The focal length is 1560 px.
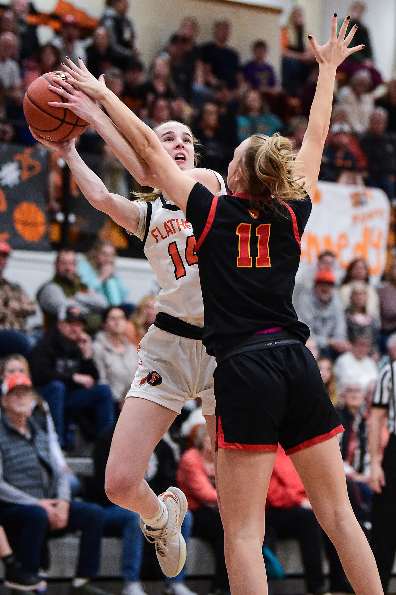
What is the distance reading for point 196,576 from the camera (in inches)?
532

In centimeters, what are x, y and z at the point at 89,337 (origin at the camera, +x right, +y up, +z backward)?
(-104, -38, -1492)

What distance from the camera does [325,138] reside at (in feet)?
23.5

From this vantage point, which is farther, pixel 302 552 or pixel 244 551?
pixel 302 552

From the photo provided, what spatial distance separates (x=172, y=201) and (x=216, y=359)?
1.01m

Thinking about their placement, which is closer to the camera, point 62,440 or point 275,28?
point 62,440

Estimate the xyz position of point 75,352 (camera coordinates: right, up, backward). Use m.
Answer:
(-1.14, -0.51, -14.51)

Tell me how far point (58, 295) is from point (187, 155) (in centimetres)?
823

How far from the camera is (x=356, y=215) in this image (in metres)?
21.0

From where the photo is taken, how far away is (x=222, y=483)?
5.99 meters

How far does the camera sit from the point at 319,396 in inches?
239

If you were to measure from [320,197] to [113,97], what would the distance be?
14104 mm

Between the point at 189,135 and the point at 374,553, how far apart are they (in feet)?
13.8

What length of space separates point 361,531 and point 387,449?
16.6 feet

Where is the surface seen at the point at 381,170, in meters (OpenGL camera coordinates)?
(2.74, 1.91, -23.28)

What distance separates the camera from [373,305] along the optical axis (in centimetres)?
1957

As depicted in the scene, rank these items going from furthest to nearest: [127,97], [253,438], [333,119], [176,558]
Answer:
[333,119], [127,97], [176,558], [253,438]

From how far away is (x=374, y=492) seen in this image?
36.6 ft

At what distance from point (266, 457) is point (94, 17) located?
19542mm

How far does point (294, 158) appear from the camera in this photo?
7.32 m

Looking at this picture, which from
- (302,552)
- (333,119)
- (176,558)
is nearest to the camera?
(176,558)

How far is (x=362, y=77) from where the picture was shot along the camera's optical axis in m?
25.7

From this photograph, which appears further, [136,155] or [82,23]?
[82,23]
